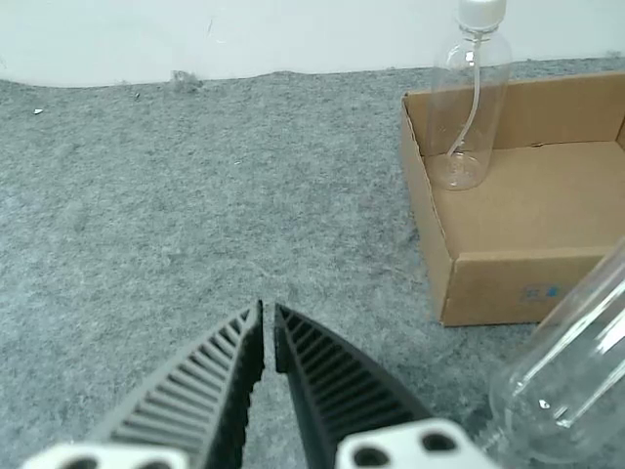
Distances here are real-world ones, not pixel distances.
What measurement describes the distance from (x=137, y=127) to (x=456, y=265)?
1.288ft

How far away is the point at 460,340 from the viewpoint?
28.9 centimetres

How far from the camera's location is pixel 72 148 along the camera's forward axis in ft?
1.56

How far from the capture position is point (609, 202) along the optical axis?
1.165 ft

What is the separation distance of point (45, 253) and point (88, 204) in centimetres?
5.9

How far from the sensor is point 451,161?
1.215ft

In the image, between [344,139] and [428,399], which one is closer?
[428,399]

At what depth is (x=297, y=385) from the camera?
0.10m

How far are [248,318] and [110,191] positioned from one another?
353 mm

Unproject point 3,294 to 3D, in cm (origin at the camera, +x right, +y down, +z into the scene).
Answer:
(-24.7, 4.5, 35.3)

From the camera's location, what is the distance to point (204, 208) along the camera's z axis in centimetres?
39.2

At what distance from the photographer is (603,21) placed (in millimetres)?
477

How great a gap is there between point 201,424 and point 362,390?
0.106 ft

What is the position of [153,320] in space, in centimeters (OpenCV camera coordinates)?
(-11.4, 5.9, 31.8)

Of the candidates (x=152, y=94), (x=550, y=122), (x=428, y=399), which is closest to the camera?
(x=428, y=399)

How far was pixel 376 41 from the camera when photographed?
52.1cm

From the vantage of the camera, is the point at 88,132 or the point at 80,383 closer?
the point at 80,383

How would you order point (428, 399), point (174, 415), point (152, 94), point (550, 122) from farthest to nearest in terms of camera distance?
point (152, 94), point (550, 122), point (428, 399), point (174, 415)

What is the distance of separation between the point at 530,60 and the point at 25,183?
575 mm

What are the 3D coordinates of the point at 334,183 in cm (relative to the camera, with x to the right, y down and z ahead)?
(2.0, -5.1, 40.0)

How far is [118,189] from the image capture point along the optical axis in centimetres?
42.0

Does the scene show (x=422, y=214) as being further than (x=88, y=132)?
No

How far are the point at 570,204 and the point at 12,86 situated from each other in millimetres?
669
